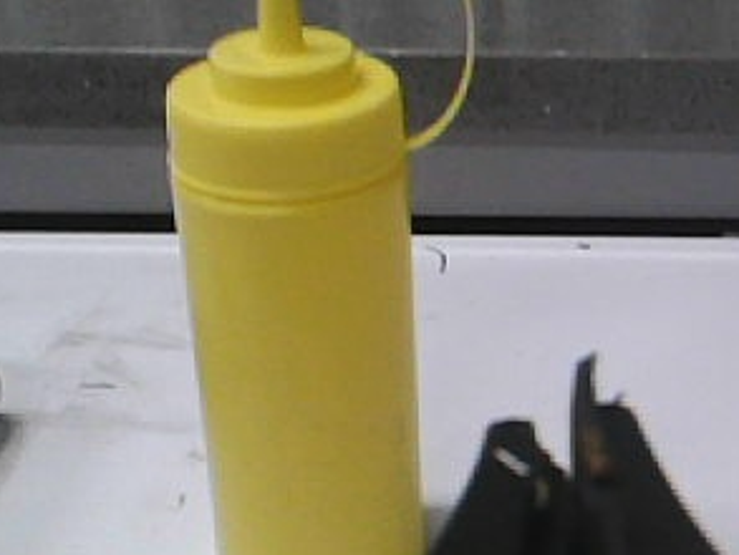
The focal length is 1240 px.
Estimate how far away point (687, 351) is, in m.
0.517
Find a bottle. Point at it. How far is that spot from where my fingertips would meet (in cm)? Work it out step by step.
Where the fingertips would meet: at (574, 510), depth: about 11.7 cm
Bottle: at (288, 150), depth: about 30.8 cm
Forward = object depth - fingertip depth = 30.8 - 11.7 = 19.1 cm
Right of the fingertips: about -6.6 cm
Down from the fingertips: about -3.7 cm
Total distance = sqrt(forward^2 + right^2 + down^2) = sqrt(19.1^2 + (-6.6)^2 + (-3.7)^2) = 20.5 cm
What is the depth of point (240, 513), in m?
0.356
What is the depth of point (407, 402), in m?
0.363
